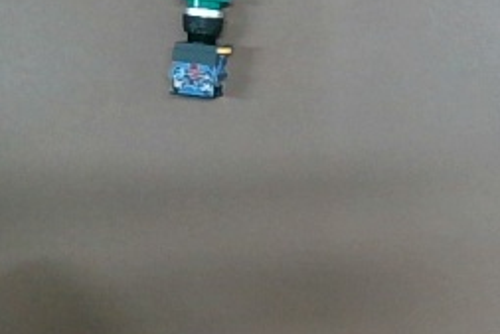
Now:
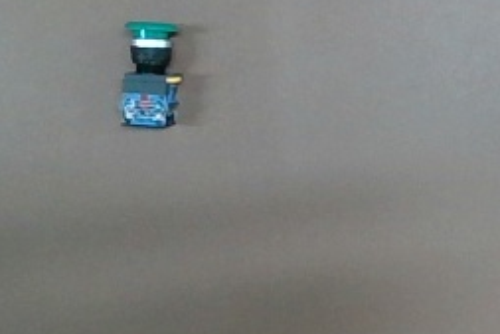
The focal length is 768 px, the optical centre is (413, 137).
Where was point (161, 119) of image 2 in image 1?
[209, 90]
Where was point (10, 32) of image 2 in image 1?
out of view
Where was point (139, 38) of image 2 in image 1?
[192, 7]
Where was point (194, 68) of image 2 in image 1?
[245, 40]
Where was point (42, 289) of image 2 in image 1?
[82, 252]
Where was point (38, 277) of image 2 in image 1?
[78, 240]
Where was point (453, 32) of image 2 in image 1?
out of view
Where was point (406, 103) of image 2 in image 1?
[456, 88]
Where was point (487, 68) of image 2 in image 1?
out of view
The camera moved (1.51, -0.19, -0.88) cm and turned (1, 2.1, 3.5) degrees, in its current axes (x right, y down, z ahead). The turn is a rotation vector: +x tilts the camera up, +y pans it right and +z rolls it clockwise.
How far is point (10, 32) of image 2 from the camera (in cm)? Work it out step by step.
Same point in image 1: out of view, so can't triangulate
Estimated depth ≈ 59.0 cm
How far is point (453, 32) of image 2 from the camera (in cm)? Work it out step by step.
Same point in image 1: out of view, so can't triangulate
Estimated depth ≈ 59.0 cm
